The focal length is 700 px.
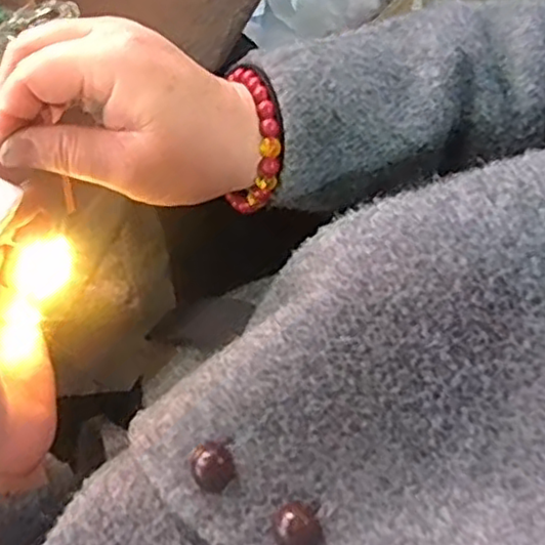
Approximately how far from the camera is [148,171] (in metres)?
0.264

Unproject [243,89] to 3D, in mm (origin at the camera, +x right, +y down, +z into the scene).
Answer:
(-12, -78, 290)

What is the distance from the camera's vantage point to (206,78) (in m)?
0.271

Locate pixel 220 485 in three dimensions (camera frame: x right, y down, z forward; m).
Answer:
(-0.019, 0.068, 0.247)

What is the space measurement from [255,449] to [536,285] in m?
0.103

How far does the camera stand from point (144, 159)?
0.856 feet

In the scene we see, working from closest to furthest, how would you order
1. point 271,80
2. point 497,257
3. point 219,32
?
point 497,257
point 271,80
point 219,32

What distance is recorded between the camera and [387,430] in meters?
0.241

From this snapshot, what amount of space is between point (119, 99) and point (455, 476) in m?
0.168

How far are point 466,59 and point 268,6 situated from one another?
74.1 cm

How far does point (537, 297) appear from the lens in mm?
230

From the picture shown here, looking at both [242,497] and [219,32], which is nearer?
[242,497]

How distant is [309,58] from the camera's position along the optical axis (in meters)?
0.294

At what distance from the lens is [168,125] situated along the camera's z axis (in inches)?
10.15

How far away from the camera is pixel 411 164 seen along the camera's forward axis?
30.7 centimetres

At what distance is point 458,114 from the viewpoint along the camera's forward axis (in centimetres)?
30.6

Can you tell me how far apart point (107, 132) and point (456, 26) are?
163mm

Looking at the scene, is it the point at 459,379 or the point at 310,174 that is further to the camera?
the point at 310,174

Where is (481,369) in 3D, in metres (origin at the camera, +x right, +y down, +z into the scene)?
(0.062, 0.027, 0.235)

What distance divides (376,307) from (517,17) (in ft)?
0.579

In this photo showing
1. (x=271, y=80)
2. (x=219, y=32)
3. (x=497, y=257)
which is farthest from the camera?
(x=219, y=32)

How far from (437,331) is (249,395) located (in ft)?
0.210
